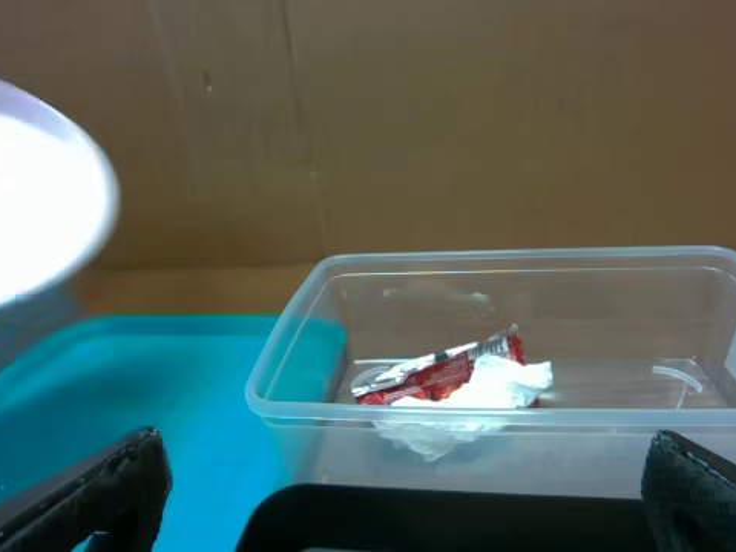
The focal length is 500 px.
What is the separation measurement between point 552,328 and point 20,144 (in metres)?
0.40

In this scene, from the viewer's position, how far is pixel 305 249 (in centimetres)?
65.5

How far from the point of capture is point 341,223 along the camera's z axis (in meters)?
0.63

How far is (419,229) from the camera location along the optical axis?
24.41 inches

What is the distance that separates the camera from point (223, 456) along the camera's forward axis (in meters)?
0.36

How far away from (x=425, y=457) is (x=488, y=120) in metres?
0.41

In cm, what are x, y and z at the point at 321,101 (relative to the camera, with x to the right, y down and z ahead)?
(-5.2, -19.7, 56.6)

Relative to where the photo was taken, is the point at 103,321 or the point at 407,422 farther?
the point at 103,321

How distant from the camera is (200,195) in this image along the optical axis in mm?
641

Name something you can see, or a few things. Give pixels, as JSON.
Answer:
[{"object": "clear tub", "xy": [531, 376]}]

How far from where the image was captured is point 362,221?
0.62m

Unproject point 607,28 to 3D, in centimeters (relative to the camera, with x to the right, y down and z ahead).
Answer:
(24.6, -25.4, 48.8)

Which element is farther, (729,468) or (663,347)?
(663,347)

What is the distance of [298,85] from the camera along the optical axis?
22.06 inches

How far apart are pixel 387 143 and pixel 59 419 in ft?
1.36

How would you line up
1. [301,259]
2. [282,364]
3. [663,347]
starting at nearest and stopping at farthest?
[282,364]
[663,347]
[301,259]

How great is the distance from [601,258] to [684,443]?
319mm

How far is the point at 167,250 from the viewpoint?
2.254 feet
